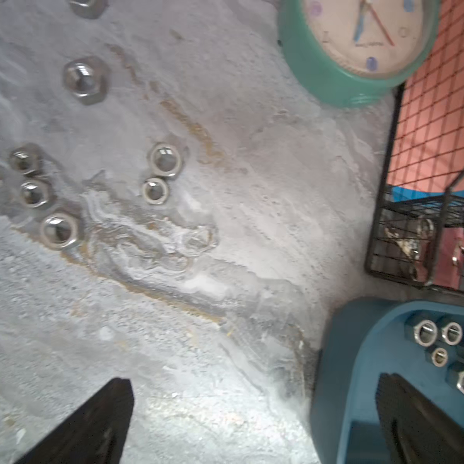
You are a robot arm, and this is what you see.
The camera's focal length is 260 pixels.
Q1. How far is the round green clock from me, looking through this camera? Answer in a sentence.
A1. The camera sees the round green clock at a depth of 8 in.

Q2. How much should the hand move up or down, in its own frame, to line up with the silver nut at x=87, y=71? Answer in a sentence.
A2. In the gripper's frame, the silver nut at x=87, y=71 sits relative to its pointing line, up or down, at 4 in up.

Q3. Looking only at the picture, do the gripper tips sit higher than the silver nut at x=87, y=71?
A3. No.

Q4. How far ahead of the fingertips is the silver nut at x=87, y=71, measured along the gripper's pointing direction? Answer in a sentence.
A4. Ignoring sideways offset, the silver nut at x=87, y=71 is ahead of the fingertips along the approach axis by 6 in.

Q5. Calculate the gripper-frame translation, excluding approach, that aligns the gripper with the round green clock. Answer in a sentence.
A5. To face the round green clock head-on, the hand should translate 3 in right and 5 in up.

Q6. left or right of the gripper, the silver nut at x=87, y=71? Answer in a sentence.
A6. Relative to the end effector, the silver nut at x=87, y=71 falls on the left.

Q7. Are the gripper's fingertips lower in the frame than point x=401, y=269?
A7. Yes.

